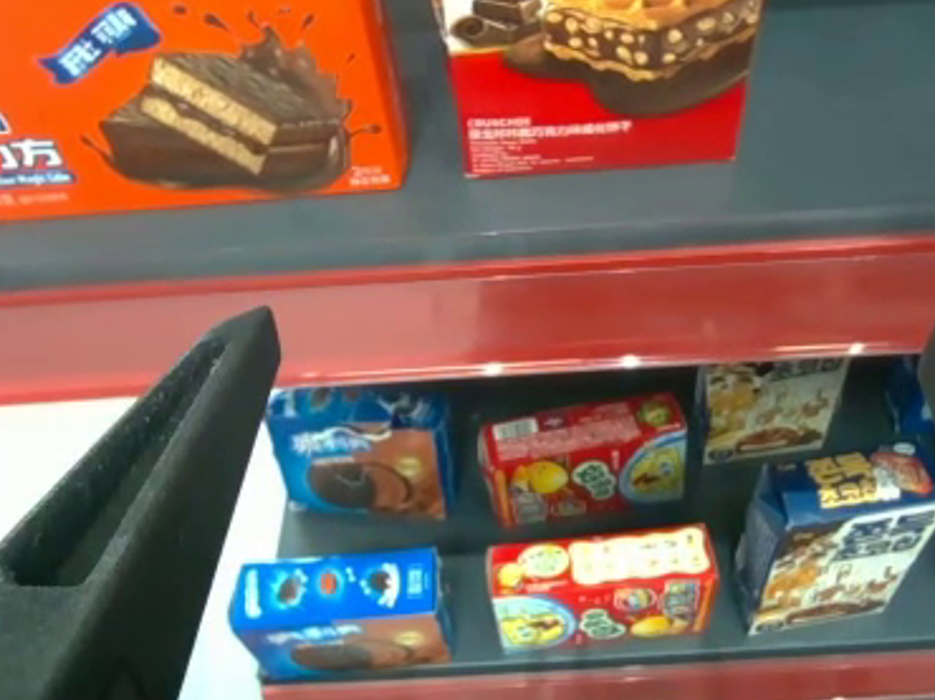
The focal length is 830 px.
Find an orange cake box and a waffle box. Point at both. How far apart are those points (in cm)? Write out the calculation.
Orange cake box: pixel (64, 69), depth ≈ 23.1 cm
Waffle box: pixel (597, 16), depth ≈ 23.3 cm
Offset across the image ≈ 15.1 cm
Depth offset = 23.3 − 23.1 = 0.2 cm
Total distance = √(offset across the image² + depth offset²) = √(15.1² + 0.2²) = 15.1 cm
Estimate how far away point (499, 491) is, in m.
0.590
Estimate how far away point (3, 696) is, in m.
0.070
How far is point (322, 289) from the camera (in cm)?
25.9
